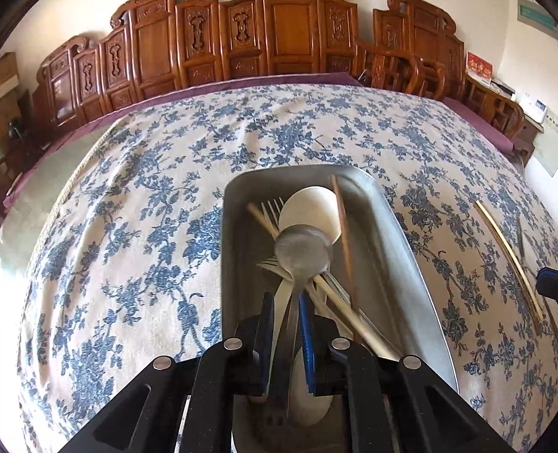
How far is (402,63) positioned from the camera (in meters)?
0.61

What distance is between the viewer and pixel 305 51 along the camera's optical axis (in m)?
0.92

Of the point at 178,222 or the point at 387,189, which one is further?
the point at 387,189

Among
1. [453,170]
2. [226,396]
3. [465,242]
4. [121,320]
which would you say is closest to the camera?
[226,396]

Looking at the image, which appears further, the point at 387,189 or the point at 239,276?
the point at 387,189

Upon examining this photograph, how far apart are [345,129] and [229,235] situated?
0.936 ft

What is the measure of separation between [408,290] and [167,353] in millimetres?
182

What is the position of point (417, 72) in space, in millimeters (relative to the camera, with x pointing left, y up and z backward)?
(-444, 521, -534)

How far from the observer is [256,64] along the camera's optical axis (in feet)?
3.12

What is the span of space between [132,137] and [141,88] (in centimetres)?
90.2

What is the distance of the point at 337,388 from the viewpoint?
60 millimetres

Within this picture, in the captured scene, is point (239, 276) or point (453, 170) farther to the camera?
point (453, 170)

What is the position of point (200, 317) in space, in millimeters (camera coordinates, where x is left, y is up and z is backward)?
(61, -70, -163)

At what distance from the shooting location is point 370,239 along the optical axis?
197mm

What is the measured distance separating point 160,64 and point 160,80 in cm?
9.5

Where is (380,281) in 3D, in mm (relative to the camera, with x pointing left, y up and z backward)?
(-85, -45, -177)

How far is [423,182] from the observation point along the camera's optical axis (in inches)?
10.35

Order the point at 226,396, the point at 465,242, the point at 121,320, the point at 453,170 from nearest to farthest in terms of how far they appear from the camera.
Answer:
the point at 226,396, the point at 121,320, the point at 465,242, the point at 453,170

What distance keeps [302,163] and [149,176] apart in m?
0.21

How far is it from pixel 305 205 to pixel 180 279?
0.411ft

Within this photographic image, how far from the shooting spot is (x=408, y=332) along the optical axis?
0.450 feet

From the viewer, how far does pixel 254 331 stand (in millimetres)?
87

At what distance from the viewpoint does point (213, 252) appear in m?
0.20
